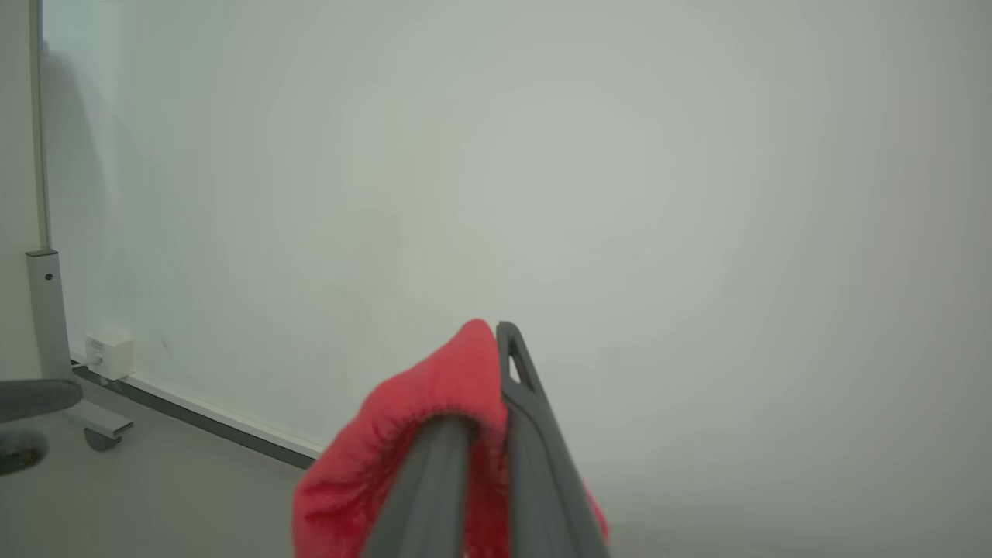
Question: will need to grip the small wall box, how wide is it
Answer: 9.8 cm

